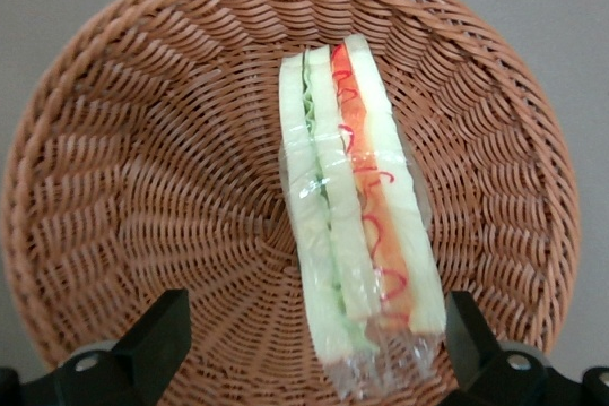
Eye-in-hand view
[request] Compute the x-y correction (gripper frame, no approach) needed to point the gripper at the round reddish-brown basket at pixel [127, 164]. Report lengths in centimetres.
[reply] left 12.1 centimetres / up 3.2 centimetres
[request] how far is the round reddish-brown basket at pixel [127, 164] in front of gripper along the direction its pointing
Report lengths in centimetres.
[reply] 10.0 centimetres
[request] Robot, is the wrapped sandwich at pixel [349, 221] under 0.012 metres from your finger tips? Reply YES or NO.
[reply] NO
